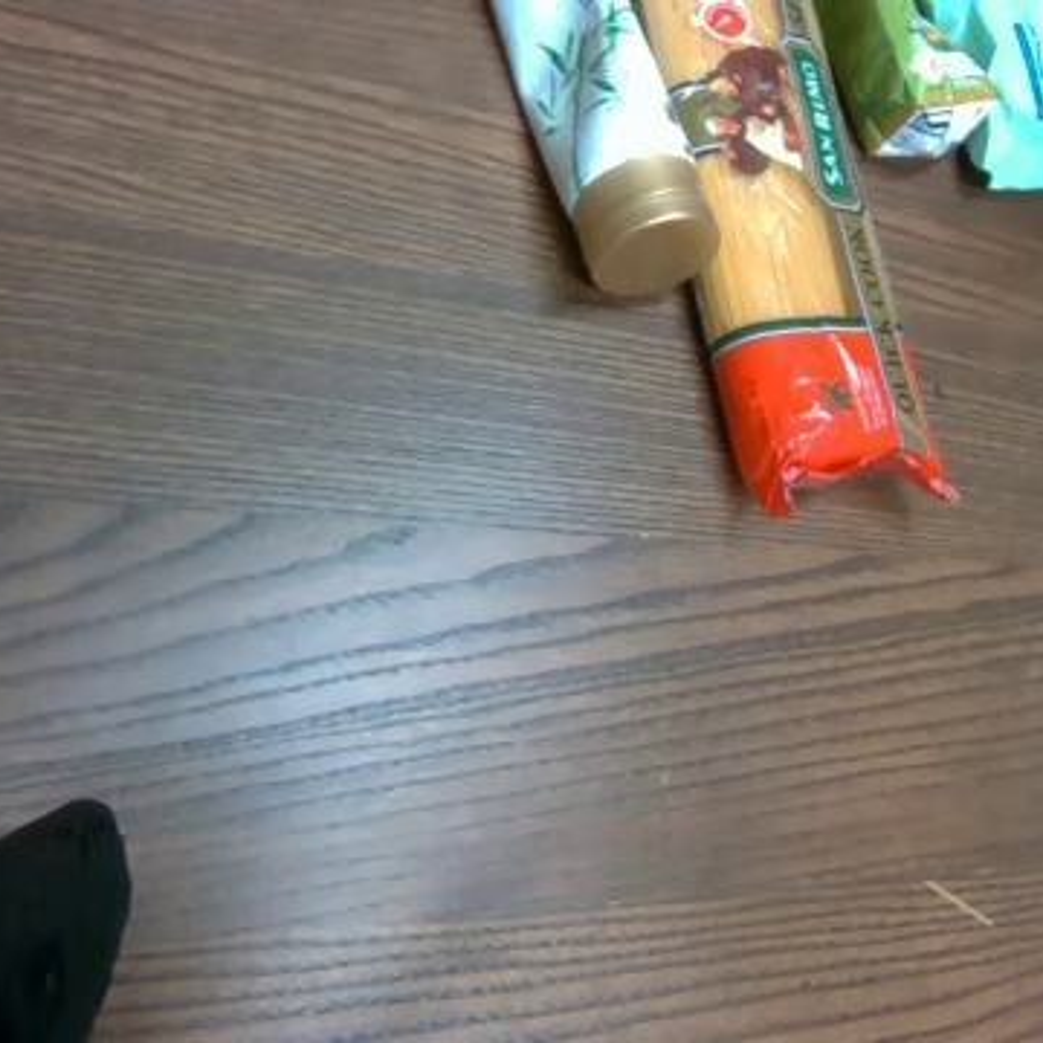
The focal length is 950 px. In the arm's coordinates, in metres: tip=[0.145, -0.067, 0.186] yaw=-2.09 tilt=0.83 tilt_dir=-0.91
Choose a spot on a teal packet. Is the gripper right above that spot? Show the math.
Teal packet: pixel (1029, 146)
Spot straight below the gripper: (335, 820)
Gap right in the picture ≈ 0.281 m
Gap up in the picture ≈ 0.300 m
Picture right, in the arm's axes = (cos(yaw), sin(yaw)) = (cos(-2.09), sin(-2.09)) = (-0.496, -0.868)
Picture up, in the arm's axes = (-sin(yaw), cos(yaw)) = (0.868, -0.496)
Move = gap right × picture right + gap up × picture up = 0.281 × (-0.496, -0.868) + 0.300 × (0.868, -0.496) = (0.121, -0.393) m
New position = tip + move = (0.145, -0.067) + (0.121, -0.393) = (0.266, -0.460) m
Length of the move = √(0.121² + (-0.393)²) = 0.411 m
Lined up (within 0.02 m)? 0.411 ≥ 0.02, so no
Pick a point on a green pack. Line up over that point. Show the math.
Green pack: pixel (914, 85)
Spot straight below the gripper: (335, 820)
Gap right in the picture ≈ 0.201 m
Gap up in the picture ≈ 0.293 m
Picture right, in the arm's axes = (cos(yaw), sin(yaw)) = (cos(-2.09), sin(-2.09)) = (-0.496, -0.868)
Picture up, in the arm's axes = (-sin(yaw), cos(yaw)) = (0.868, -0.496)
Move = gap right × picture right + gap up × picture up = 0.201 × (-0.496, -0.868) + 0.293 × (0.868, -0.496) = (0.155, -0.320) m
New position = tip + move = (0.145, -0.067) + (0.155, -0.320) = (0.300, -0.387) m
Length of the move = √(0.155² + (-0.320)²) = 0.356 m
Already lined up (within 0.02 m)? 0.356 ≥ 0.02, so no
